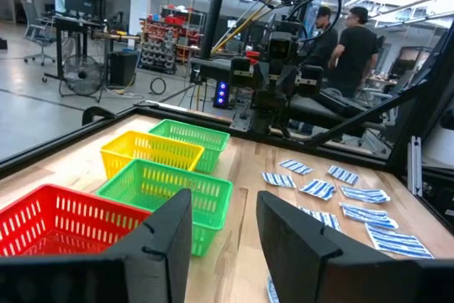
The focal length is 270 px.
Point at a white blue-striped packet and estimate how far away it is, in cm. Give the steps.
Pixel: (377, 218)
Edge pixels: (343, 211), (395, 221)
Size in the image = sqrt((395 - 343)^2 + (221 - 211)^2) = 53 px
Actual size: about 9.5 cm
Distance from the camera = focal length * actual size / size in the image = 270 * 9.5 / 53 = 48.4 cm
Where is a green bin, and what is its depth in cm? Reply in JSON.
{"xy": [148, 181], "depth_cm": 42.9}
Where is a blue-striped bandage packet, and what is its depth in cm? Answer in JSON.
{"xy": [393, 242], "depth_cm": 43.2}
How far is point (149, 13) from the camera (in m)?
3.996
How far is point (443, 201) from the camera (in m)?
0.687
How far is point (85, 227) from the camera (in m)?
0.324
